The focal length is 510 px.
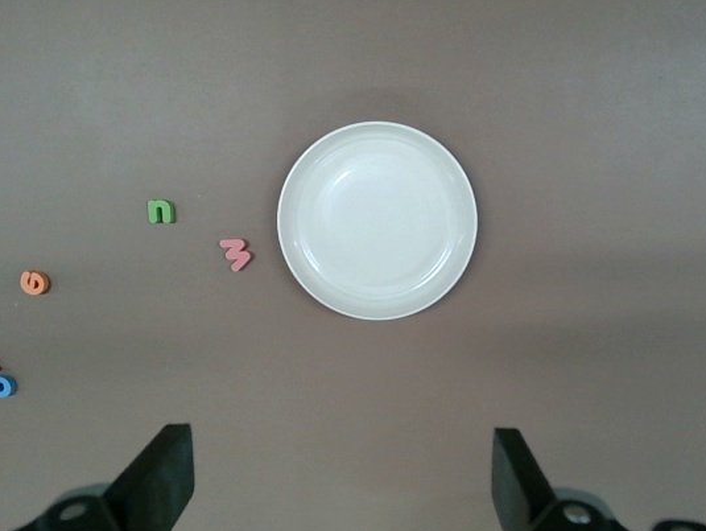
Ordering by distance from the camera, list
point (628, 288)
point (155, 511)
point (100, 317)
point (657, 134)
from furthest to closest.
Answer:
1. point (100, 317)
2. point (628, 288)
3. point (657, 134)
4. point (155, 511)

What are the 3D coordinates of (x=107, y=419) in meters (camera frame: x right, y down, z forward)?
(-0.279, 0.175, 0.599)

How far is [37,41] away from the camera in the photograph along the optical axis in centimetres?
52.1

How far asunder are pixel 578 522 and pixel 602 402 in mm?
514

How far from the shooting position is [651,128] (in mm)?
490

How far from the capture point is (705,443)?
54.9cm

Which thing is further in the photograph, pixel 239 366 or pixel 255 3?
pixel 239 366

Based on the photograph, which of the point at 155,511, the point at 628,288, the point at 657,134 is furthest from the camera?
the point at 628,288

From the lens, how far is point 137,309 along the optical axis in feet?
1.868

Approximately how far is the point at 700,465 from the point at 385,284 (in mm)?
411

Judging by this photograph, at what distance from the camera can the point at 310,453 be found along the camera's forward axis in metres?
0.588

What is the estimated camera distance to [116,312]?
0.572 m

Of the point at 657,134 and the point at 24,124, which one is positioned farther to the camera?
the point at 24,124

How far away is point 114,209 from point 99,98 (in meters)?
0.113

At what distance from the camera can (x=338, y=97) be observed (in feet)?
1.668

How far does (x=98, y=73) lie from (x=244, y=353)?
1.068 feet

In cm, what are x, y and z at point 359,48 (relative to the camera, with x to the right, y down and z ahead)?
(0.7, -21.4, 49.8)

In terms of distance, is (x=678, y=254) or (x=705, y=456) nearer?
(x=678, y=254)

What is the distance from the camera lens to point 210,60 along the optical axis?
51.1 cm

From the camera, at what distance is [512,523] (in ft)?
0.410

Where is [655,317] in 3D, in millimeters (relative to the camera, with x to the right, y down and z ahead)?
(322, 56, 526)

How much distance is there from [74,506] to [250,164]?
44.7cm

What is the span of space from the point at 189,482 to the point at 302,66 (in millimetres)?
438
